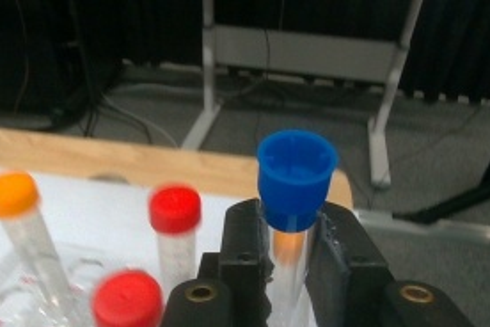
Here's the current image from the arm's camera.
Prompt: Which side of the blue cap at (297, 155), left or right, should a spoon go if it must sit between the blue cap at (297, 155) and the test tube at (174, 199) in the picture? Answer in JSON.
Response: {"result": "left"}

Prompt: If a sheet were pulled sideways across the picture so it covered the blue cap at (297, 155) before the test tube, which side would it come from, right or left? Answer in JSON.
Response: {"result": "right"}

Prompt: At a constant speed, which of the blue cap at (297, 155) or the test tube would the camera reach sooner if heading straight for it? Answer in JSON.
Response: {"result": "the blue cap"}

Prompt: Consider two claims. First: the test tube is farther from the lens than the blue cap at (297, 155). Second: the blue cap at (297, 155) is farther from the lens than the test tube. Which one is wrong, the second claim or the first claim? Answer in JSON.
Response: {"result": "the second claim"}

